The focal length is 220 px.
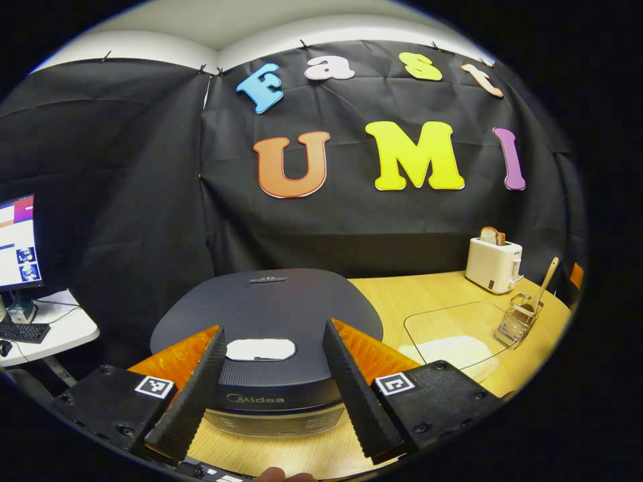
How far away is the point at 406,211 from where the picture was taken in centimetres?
69.4

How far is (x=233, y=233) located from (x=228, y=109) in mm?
735

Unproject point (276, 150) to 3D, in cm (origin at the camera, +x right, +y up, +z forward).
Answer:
(-16.9, 42.5, 78.7)

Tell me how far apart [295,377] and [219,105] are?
4.068 feet

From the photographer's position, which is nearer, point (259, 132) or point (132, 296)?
point (132, 296)

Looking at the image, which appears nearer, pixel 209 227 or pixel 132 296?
pixel 132 296

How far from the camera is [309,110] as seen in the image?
0.724 metres

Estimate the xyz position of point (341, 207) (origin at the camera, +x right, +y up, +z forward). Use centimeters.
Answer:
(7.3, 13.5, 74.4)

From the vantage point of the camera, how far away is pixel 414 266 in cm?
74.5

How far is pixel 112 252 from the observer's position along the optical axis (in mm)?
511

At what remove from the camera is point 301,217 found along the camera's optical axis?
779mm

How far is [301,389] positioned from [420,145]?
80.1cm

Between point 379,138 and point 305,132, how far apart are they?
0.293 meters

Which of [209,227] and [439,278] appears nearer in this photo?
[439,278]

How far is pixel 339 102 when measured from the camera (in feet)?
2.225

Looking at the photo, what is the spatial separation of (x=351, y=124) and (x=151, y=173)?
0.837 metres

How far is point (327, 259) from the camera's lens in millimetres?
787

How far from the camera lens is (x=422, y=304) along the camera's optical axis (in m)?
0.519

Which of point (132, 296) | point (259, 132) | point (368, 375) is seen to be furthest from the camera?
point (259, 132)

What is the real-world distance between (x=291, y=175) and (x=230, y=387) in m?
0.793

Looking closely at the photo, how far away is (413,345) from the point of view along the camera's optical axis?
35.6cm

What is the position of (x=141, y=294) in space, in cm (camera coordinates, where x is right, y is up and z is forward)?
(-73.0, -25.8, 62.0)

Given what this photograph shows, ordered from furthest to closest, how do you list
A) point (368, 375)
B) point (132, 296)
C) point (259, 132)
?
point (259, 132), point (132, 296), point (368, 375)
